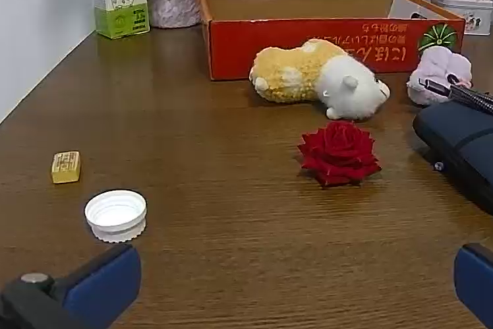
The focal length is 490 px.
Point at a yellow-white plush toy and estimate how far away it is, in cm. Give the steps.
Pixel: (321, 80)
Endpoints: (255, 58), (388, 97)
Size in pixels = sqrt((388 - 255)^2 + (97 - 58)^2) = 139 px
Actual size ≈ 13.8 cm
Depth = focal length * actual size / size in pixels = 490 * 13.8 / 139 = 48.6 cm
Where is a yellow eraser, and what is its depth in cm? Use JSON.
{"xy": [67, 166], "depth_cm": 35.6}
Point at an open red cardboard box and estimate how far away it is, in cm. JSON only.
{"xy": [257, 30], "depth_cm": 54.9}
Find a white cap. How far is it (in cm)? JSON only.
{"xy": [116, 213], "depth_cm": 29.8}
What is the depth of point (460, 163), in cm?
36.3
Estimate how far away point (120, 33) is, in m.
0.752
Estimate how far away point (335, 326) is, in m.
0.243
